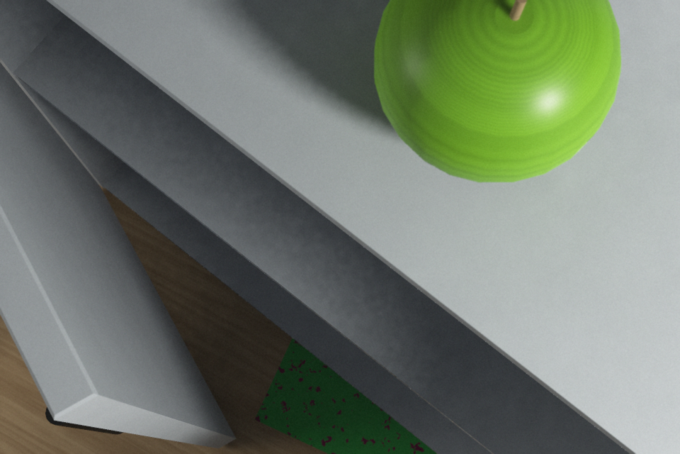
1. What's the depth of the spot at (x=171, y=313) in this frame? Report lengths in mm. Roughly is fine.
~794 millimetres
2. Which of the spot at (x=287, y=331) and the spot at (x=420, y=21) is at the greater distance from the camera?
the spot at (x=287, y=331)
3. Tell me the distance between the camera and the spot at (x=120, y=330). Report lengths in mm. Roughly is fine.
~440 millimetres
